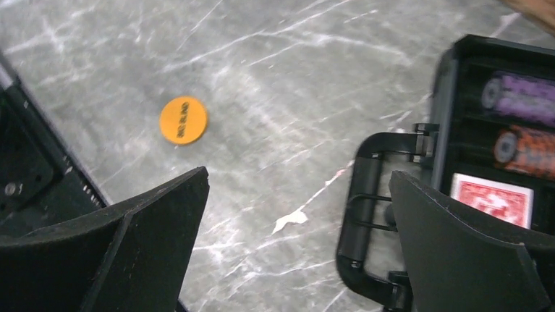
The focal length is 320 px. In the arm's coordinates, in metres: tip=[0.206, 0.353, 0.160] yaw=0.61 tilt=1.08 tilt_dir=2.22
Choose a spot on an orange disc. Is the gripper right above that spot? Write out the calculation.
Orange disc: pixel (183, 119)
Where the gripper would land: (314, 189)
Gap right in the picture ≈ -0.128 m
Gap up in the picture ≈ 0.066 m
Picture right, in the arm's axes = (cos(yaw), sin(yaw)) = (cos(0.61), sin(0.61)) = (0.820, 0.573)
Picture up, in the arm's axes = (-sin(yaw), cos(yaw)) = (-0.573, 0.820)
Move = gap right × picture right + gap up × picture up = -0.128 × (0.820, 0.573) + 0.066 × (-0.573, 0.820) = (-0.143, -0.019) m
Target = tip + move = (0.206, 0.353) + (-0.143, -0.019) = (0.063, 0.334) m
Length of the move = √((-0.143)² + (-0.019)²) = 0.144 m
Lined up (within 0.02 m)? 0.144 ≥ 0.02, so no
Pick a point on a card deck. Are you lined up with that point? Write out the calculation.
Card deck: pixel (501, 199)
Where the gripper would land: (314, 189)
Gap right in the picture ≈ 0.158 m
Gap up in the picture ≈ -0.010 m
Picture right, in the arm's axes = (cos(yaw), sin(yaw)) = (cos(0.61), sin(0.61)) = (0.820, 0.573)
Picture up, in the arm's axes = (-sin(yaw), cos(yaw)) = (-0.573, 0.820)
Move = gap right × picture right + gap up × picture up = 0.158 × (0.820, 0.573) + (-0.010) × (-0.573, 0.820) = (0.135, 0.082) m
Target = tip + move = (0.206, 0.353) + (0.135, 0.082) = (0.341, 0.435) m
Length of the move = √(0.135² + 0.082²) = 0.158 m
Lined up (within 0.02 m)? 0.158 ≥ 0.02, so no
